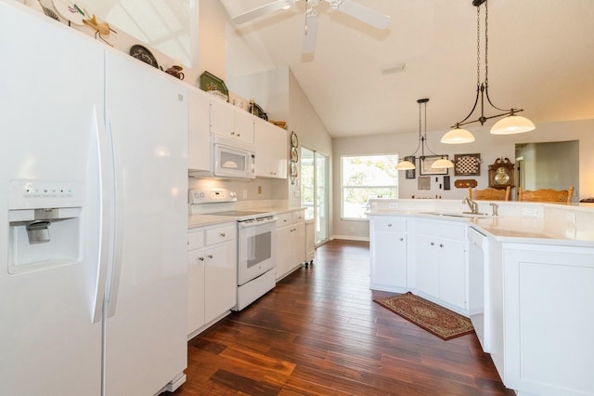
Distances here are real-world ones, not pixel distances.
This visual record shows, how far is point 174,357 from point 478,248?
232 cm

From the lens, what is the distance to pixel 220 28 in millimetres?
3322

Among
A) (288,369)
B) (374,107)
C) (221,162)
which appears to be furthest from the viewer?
(374,107)

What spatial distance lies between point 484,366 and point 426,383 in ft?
1.70

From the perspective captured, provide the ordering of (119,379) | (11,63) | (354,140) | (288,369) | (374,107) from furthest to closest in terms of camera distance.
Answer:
(354,140)
(374,107)
(288,369)
(119,379)
(11,63)

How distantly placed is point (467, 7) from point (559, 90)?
8.82ft

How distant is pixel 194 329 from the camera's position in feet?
6.88

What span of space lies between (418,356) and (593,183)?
228 inches

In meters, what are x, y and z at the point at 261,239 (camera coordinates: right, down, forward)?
(-0.41, 0.48, 3.01)

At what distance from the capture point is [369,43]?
3736 mm

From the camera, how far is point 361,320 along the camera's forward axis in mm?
2496

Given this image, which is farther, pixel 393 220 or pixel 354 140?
pixel 354 140

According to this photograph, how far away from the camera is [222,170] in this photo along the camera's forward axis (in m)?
2.85

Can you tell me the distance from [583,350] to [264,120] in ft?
12.2

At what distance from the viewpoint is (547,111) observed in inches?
194

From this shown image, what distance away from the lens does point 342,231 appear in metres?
6.92

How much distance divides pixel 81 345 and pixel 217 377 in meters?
0.92

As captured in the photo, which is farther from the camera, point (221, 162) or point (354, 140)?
point (354, 140)

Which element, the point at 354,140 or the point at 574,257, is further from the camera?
the point at 354,140

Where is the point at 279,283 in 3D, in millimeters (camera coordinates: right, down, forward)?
(-232, 1147, 3533)

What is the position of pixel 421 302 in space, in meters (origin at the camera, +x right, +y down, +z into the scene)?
(1.38, 1.15, 2.88)

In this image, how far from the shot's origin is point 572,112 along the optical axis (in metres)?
4.88

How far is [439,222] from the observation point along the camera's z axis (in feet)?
9.10
